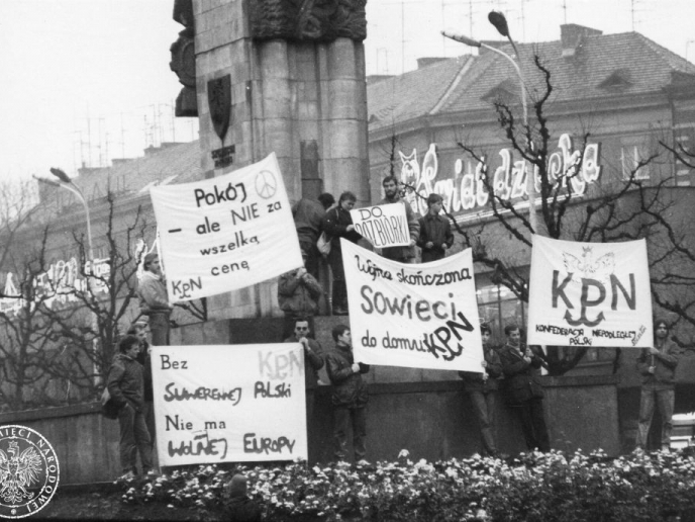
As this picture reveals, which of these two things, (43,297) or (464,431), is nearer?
(464,431)

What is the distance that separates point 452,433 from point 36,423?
19.1 ft

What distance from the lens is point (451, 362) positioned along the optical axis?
21.9 meters

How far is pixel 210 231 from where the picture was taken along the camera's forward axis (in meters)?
21.4

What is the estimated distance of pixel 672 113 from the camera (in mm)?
79899

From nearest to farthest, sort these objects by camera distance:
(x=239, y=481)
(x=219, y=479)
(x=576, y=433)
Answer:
(x=239, y=481), (x=219, y=479), (x=576, y=433)

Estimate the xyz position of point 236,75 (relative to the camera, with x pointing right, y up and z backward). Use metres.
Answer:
(-1.51, 2.54, -25.06)

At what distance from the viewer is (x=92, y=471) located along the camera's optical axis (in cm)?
2337

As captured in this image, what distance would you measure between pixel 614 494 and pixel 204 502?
449 centimetres

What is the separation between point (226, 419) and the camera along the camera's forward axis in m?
20.7

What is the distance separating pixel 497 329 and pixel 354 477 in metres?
38.3

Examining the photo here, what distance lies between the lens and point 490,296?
60.2m

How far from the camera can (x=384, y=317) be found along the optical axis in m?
21.7

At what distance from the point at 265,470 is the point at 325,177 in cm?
598

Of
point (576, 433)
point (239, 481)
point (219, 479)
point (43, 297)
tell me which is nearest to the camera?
point (239, 481)

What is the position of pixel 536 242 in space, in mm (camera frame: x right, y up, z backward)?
(2338, 231, -22613)

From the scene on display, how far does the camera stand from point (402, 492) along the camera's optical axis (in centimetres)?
1934

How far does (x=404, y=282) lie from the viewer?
2202 centimetres

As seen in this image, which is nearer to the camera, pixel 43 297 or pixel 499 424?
pixel 499 424

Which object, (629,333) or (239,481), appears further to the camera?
(629,333)

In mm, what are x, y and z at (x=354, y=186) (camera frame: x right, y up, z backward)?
(90, 1019, -25141)

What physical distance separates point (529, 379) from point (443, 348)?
4.90 ft

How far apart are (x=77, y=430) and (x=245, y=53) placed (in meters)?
5.55
